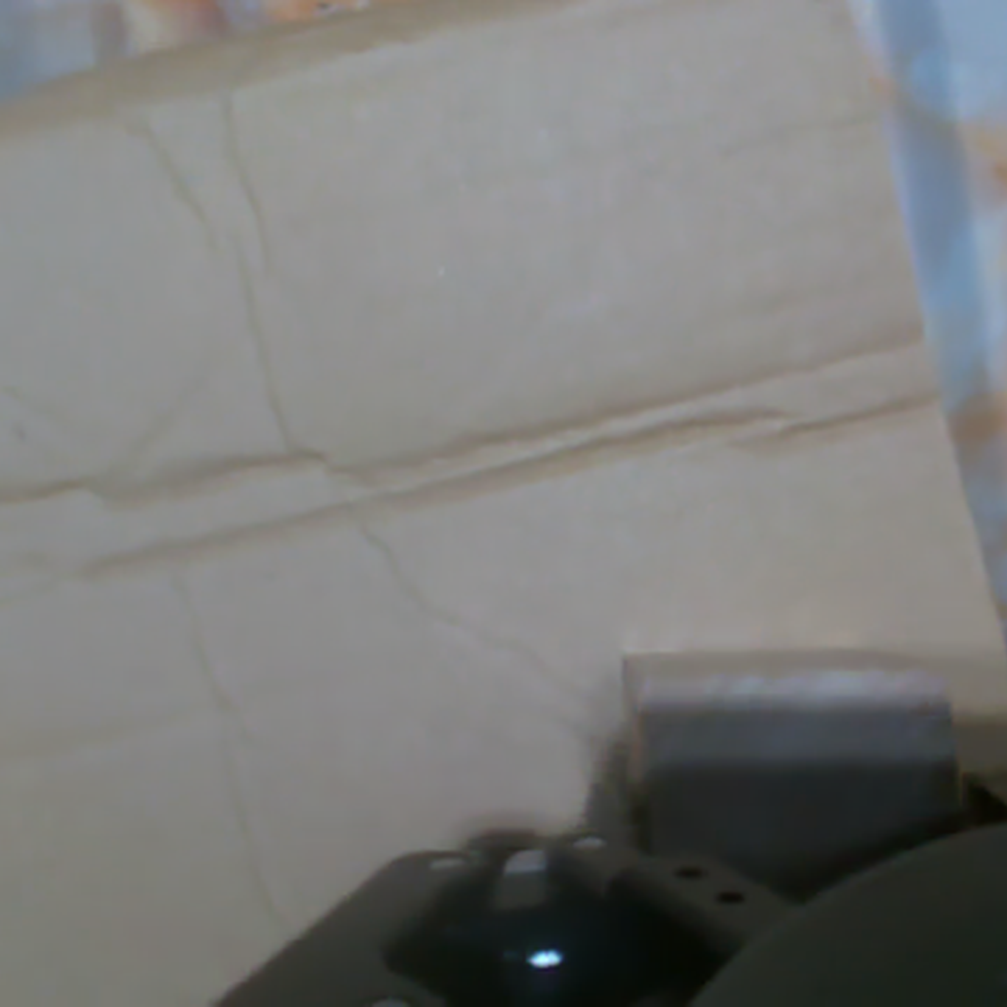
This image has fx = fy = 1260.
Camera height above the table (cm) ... 25.0
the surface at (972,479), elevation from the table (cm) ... 0.0
